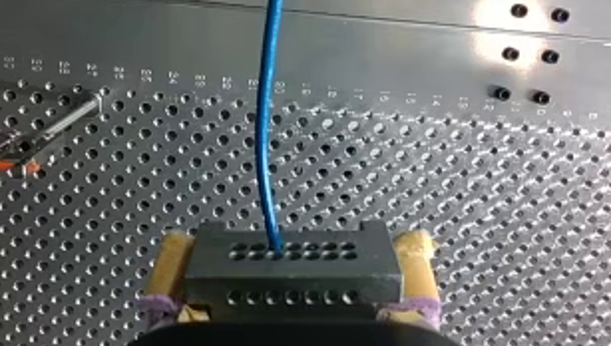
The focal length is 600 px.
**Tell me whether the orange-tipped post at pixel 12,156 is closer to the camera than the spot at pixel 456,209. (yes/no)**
yes

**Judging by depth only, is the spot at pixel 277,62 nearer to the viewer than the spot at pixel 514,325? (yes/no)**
yes

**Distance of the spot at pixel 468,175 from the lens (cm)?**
47.7

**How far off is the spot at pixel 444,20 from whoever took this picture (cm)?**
43.8

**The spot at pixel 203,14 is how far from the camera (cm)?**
42.9

